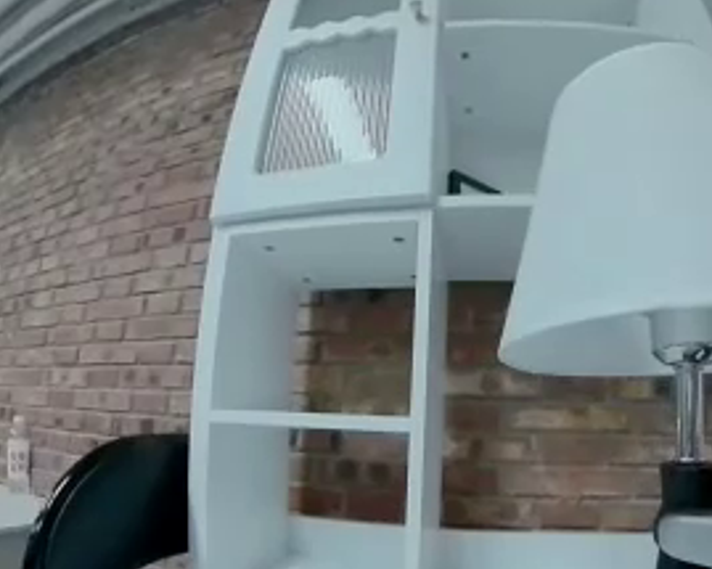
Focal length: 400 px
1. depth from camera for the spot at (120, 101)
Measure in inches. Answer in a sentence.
The photo places the spot at (120, 101) at a depth of 51.4 inches.
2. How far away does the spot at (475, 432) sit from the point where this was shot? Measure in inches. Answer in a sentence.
In camera coordinates, the spot at (475, 432) has a depth of 25.0 inches.
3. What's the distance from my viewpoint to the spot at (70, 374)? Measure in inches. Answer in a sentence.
The depth of the spot at (70, 374) is 38.9 inches.
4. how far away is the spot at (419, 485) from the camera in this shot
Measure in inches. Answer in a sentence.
Along the camera's viewing axis, the spot at (419, 485) is 14.4 inches out.
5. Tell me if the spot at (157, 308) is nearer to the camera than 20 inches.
no
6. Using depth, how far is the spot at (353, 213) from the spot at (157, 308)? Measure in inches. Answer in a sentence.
The spot at (353, 213) and the spot at (157, 308) sit about 26.3 inches from each other.
